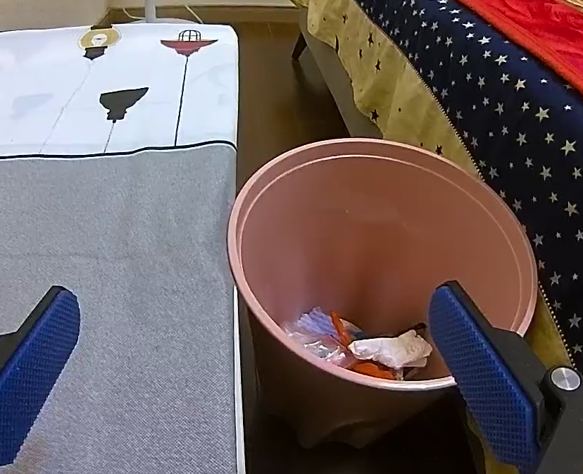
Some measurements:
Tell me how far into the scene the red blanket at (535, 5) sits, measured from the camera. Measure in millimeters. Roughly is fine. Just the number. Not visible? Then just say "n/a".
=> 395
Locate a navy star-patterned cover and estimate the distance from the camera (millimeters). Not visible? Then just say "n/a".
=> (570, 160), 270 mm
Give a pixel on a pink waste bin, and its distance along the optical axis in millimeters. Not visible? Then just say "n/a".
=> (384, 266), 486 mm
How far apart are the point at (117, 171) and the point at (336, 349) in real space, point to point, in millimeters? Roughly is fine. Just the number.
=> 277
